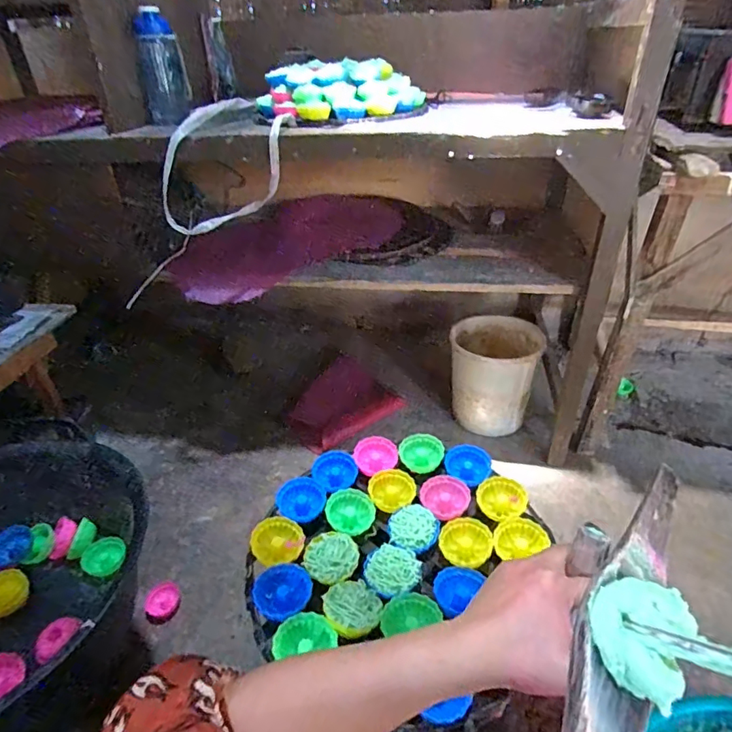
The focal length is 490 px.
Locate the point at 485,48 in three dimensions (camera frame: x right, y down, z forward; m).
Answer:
(0.309, -0.823, 1.260)

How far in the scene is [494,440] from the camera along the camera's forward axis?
48.52 inches

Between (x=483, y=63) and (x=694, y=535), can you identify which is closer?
(x=694, y=535)

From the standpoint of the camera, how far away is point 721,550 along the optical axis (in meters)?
0.989

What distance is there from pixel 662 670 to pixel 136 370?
1277mm

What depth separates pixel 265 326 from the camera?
54.69 inches

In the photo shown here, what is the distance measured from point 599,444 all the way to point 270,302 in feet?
3.082

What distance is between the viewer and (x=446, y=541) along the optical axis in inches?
23.12

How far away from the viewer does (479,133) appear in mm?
806

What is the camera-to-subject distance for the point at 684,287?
147.6cm

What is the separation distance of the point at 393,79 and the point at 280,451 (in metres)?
0.901

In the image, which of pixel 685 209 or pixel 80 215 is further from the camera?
pixel 80 215

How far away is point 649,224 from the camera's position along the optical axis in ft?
3.022

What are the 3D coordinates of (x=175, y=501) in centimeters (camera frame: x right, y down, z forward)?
(-44.3, 31.6, 114.3)

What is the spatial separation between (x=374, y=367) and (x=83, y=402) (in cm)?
76.5

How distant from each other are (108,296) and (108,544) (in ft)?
2.072

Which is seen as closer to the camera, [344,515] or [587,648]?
[587,648]

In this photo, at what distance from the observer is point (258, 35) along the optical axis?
4.505 ft

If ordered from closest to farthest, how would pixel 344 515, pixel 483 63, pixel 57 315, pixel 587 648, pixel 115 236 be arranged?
pixel 587 648 < pixel 344 515 < pixel 57 315 < pixel 115 236 < pixel 483 63

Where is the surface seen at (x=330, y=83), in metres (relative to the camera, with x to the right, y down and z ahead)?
(-0.067, -0.529, 0.914)

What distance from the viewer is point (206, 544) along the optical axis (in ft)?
3.507

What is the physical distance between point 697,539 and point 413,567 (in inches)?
32.08

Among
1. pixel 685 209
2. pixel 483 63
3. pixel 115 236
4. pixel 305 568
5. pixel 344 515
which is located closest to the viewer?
pixel 305 568
